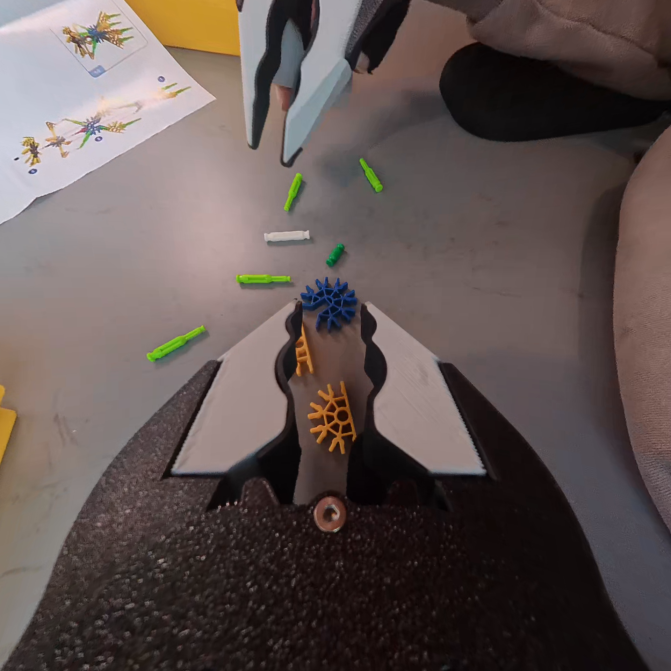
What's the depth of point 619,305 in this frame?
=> 15.7 centimetres
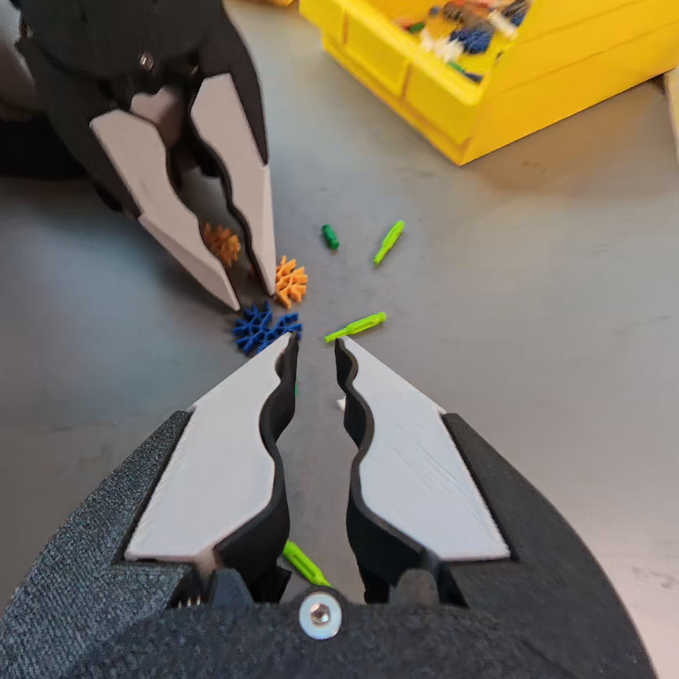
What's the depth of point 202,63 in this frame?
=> 18.3 centimetres
